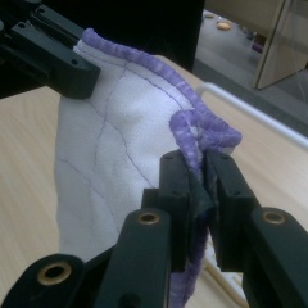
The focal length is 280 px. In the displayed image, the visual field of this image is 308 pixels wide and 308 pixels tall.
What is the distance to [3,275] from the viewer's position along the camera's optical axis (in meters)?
0.30

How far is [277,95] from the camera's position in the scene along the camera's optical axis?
1.75 meters

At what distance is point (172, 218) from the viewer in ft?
0.24

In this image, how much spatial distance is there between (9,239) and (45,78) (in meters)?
0.27

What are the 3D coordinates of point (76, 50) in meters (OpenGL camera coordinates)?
(-0.037, 0.050, -0.136)

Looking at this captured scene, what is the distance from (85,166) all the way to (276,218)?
0.371ft

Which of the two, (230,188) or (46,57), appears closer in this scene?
(230,188)

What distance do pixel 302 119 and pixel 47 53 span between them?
171.7 centimetres

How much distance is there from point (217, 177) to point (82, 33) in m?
0.10

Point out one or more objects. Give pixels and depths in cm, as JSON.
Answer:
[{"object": "cloth", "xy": [111, 150], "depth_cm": 13.9}]

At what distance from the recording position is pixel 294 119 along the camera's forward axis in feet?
5.15

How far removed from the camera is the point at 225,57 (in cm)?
210.9

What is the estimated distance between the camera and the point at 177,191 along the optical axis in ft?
0.25

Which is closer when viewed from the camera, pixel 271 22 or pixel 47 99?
pixel 47 99

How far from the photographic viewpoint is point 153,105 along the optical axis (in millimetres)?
138

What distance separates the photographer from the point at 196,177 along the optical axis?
90 millimetres

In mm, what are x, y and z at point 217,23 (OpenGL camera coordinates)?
(598, 1220, -2576)

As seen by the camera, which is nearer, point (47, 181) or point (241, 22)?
point (47, 181)
